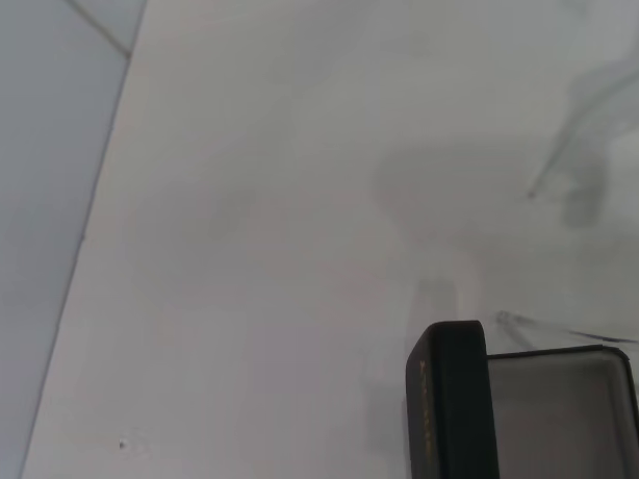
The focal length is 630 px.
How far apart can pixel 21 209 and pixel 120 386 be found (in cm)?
11.8

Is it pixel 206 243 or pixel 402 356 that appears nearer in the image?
pixel 402 356

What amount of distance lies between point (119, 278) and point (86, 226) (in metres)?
0.053

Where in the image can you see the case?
(452, 411)

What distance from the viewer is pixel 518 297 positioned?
28.1 centimetres

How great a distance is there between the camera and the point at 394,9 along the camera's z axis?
38.3 centimetres

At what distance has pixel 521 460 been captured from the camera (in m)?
0.250

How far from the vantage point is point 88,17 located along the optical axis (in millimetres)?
431

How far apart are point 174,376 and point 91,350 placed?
0.067 metres

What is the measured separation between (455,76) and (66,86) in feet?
0.799

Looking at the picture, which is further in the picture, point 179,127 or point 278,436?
point 179,127

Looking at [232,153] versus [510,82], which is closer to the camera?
[510,82]

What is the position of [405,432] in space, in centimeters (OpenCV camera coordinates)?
(3.8, 8.5, 28.0)

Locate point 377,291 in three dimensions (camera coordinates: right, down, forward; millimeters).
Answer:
(28, 25, 312)

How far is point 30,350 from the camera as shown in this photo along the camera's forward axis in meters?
0.370

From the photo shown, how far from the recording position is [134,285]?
384mm

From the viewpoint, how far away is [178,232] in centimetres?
38.6

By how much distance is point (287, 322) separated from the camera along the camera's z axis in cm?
32.7
